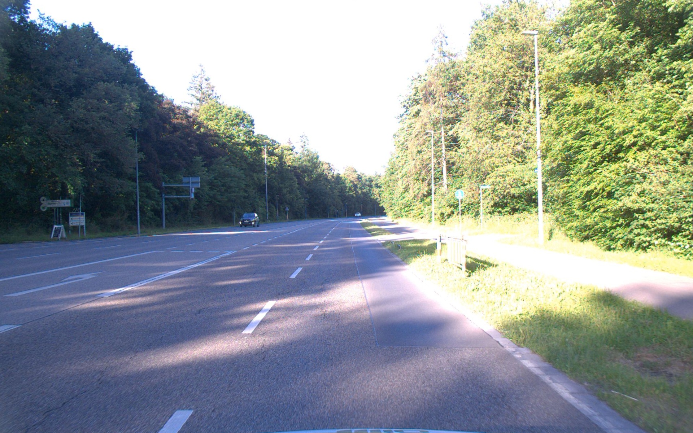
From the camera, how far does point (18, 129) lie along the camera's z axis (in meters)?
40.5

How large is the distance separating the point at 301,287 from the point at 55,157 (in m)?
32.6

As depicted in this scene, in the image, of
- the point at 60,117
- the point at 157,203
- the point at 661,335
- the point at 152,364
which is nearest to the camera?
the point at 152,364

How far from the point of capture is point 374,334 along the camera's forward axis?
7713mm

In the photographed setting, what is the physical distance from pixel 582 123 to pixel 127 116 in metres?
36.4

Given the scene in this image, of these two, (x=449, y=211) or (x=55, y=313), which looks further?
(x=449, y=211)

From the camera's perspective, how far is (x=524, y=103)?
43969 millimetres

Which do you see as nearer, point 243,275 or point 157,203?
point 243,275

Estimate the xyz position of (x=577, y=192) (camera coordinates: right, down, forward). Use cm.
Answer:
(789, -67, 2040)

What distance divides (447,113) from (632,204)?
60.3m

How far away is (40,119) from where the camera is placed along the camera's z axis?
36047mm

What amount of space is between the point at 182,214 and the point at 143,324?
5927 centimetres

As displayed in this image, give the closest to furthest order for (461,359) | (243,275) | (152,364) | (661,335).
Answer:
(152,364), (461,359), (661,335), (243,275)

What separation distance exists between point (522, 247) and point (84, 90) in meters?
35.0

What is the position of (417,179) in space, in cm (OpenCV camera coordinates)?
(855, -416, 7598)

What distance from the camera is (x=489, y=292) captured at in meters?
11.8

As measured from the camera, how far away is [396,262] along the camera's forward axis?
19897 mm

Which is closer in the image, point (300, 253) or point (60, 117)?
point (300, 253)

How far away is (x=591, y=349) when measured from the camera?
677cm

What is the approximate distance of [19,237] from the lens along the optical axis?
126 feet

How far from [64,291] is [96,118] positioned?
29.7 meters

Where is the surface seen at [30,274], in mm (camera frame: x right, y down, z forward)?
(-8476, 1529, 15331)

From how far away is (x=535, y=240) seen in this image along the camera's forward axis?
84.9 feet
